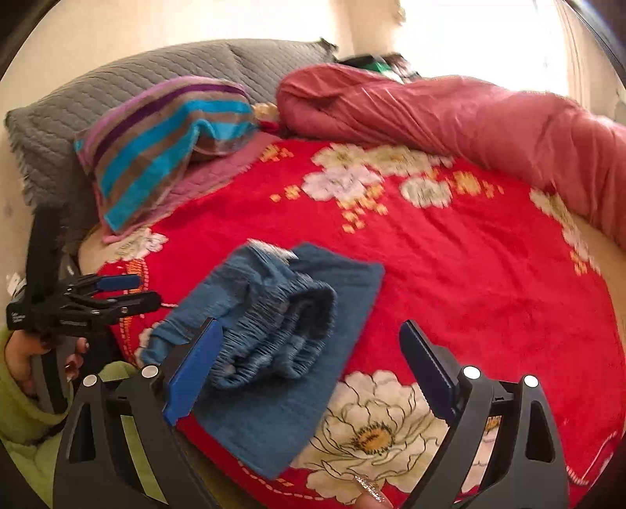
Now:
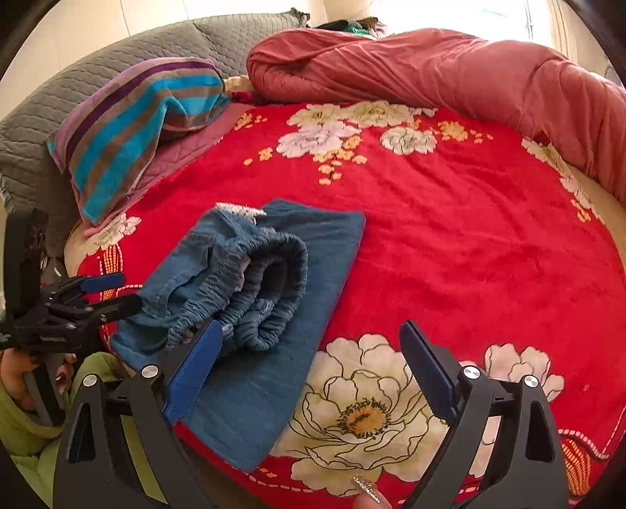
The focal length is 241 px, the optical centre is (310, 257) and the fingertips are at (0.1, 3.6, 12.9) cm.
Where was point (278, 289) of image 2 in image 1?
[309, 327]
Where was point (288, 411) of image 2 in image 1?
[311, 429]
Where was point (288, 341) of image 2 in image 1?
[315, 372]
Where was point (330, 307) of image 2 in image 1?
[351, 345]
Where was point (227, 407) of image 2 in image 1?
[256, 424]
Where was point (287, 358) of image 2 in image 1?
[313, 386]
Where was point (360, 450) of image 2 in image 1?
[368, 464]
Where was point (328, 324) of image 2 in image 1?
[348, 360]
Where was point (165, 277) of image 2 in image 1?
[202, 304]
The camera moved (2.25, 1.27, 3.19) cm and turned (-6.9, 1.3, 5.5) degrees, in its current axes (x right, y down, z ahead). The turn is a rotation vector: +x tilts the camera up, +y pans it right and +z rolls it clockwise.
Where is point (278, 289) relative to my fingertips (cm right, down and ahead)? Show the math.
In image 1: (309, 327)
Lens distortion: small
Without the rotation = (309, 327) rotated by (6.9, -1.3, -5.5) degrees = (309, 297)
Shift in x = 309 - 278 = 31 px
Pixels from centre = 309 - 310 = -1 px
Depth = (focal length * move right - pixels from centre * move ahead) / shift = (241 * 2.25 - (-1) * 3.19) / 31 = (542.25 - (-3.19)) / 31 = 545.44 / 31 = 17.6 cm
Right of the camera = (x - centre x) * depth / focal length = (278 - 310) * 17.6 / 241 = -2.3 cm
Down from the camera = (y - centre y) * depth / focal length = (289 - 257) * 17.6 / 241 = 2.3 cm
Offset = (right, down, depth) - fingertips = (-2.3, 2.3, 17.6) - (0.1, 3.6, 12.9) = (-2.4, -1.3, 4.7) cm
Between the fingers? no
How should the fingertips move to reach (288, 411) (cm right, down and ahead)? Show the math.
In image 1: (311, 429)
Lens distortion: too large to triangulate
Depth by eye: about 13.0 cm
Right of the camera: about -1.4 cm
Down from the camera: about 9.8 cm
Offset = (right, down, depth) - fingertips = (-1.4, 9.8, 13.0) - (0.1, 3.6, 12.9) = (-1.5, 6.2, 0.1) cm
Between the fingers? no
